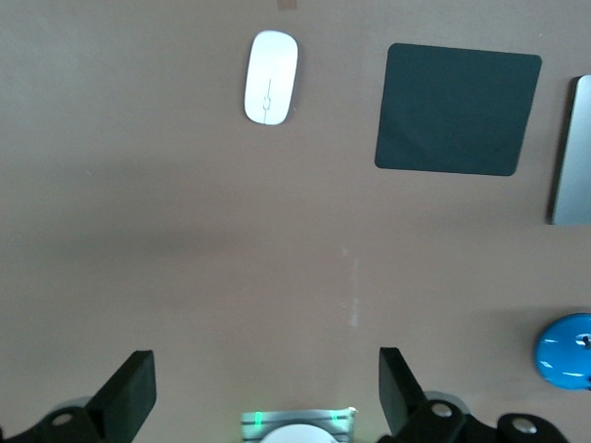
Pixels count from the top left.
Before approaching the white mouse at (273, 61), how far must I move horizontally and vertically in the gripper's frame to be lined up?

14 mm to the left, 224 mm up.

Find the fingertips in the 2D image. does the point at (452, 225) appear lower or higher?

Higher.

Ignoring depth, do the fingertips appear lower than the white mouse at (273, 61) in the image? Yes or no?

Yes.

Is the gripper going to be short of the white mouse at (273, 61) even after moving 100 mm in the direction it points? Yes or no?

Yes.

